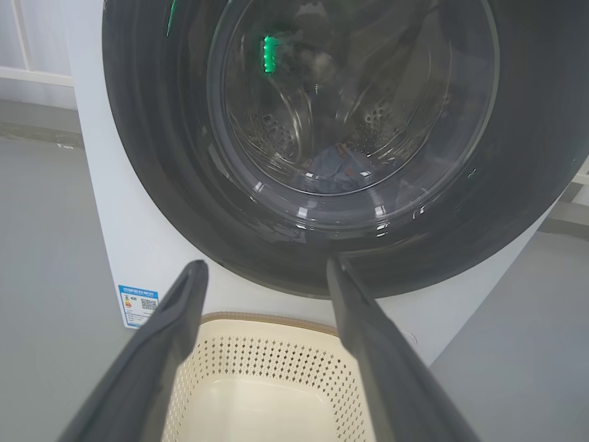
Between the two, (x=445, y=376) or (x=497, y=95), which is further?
(x=445, y=376)

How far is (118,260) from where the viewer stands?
436 mm

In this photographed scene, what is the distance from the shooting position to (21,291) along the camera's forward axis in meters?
0.541

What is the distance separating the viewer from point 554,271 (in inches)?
40.44

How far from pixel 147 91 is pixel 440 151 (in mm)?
322

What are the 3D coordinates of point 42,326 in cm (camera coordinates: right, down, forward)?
(-45.5, 19.2, 50.4)

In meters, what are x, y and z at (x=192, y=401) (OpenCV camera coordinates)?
(-0.159, 0.284, 0.462)

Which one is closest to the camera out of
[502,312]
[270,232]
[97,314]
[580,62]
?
[580,62]

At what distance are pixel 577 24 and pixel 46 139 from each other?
119.0cm

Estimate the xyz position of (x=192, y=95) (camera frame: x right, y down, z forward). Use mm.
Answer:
(-111, -137, 315)

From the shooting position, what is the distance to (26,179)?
0.736 meters

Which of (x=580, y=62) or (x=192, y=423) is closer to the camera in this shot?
(x=580, y=62)

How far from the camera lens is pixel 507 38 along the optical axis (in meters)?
0.260

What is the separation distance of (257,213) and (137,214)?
0.548ft

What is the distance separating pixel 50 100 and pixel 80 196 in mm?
447

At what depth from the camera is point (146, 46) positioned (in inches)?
10.36

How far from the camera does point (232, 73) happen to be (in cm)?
31.7

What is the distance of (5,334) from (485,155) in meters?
0.765

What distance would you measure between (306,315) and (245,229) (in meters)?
0.206

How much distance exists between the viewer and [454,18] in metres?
0.273

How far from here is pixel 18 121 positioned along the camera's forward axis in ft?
2.722

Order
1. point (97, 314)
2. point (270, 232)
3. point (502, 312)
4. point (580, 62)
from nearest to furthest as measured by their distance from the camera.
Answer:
point (580, 62)
point (270, 232)
point (97, 314)
point (502, 312)
